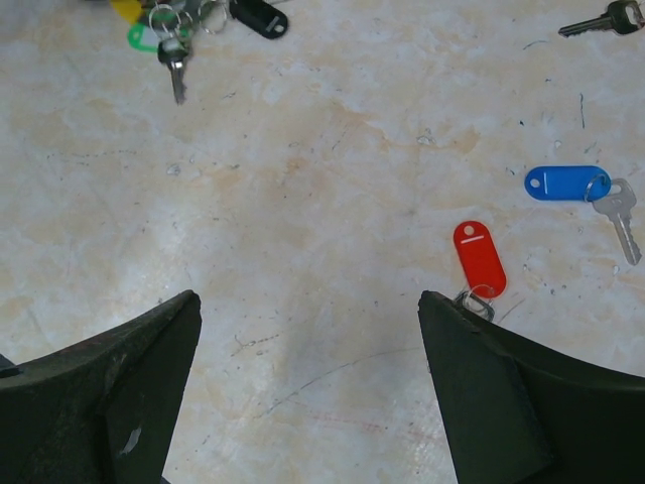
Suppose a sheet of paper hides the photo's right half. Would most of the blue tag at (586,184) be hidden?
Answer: yes
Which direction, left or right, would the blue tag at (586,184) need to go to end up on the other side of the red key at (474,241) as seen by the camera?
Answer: left
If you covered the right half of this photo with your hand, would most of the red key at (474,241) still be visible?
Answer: no
